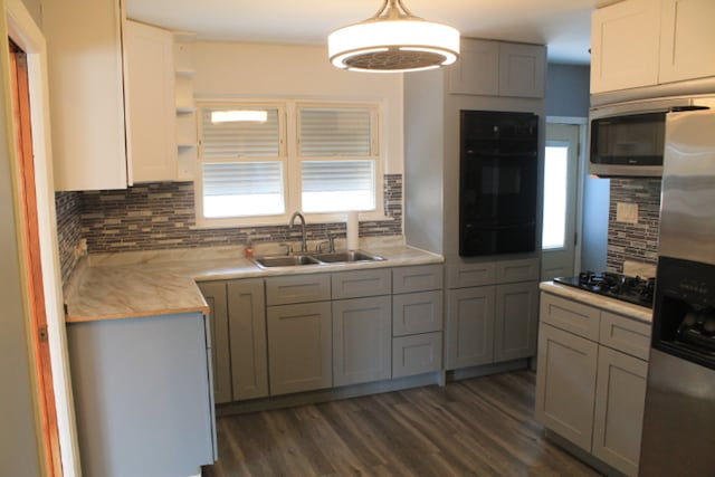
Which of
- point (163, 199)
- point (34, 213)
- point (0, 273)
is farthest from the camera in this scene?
point (163, 199)

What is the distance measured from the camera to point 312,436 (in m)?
3.21

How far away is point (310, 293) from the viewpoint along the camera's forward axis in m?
3.49

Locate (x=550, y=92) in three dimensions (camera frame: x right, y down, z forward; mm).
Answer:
(1570, -1192, 4648)

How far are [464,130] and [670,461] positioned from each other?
2223mm

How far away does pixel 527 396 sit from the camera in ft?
12.1

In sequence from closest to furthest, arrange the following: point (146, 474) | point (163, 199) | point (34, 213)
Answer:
point (34, 213) < point (146, 474) < point (163, 199)

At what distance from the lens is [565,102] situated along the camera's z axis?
4.71 m

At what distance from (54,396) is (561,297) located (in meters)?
2.34

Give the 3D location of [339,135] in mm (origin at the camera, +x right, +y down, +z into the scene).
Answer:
(-134, -749, 4156)

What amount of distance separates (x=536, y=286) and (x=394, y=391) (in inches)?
49.1

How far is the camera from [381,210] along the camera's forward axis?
4301 millimetres

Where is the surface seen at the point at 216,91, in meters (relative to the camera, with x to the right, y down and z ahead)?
(-0.93, -0.97, 3.74)

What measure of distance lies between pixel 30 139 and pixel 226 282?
140cm

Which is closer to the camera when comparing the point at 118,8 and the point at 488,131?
the point at 118,8

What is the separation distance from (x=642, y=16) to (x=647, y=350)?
5.18ft

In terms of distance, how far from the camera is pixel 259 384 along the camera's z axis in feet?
11.3

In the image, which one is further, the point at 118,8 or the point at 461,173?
the point at 461,173

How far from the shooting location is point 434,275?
3779mm

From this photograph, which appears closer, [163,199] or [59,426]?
[59,426]

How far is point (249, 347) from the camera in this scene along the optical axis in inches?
134

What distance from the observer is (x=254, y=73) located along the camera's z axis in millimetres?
3820

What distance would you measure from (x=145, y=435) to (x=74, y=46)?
5.63 ft
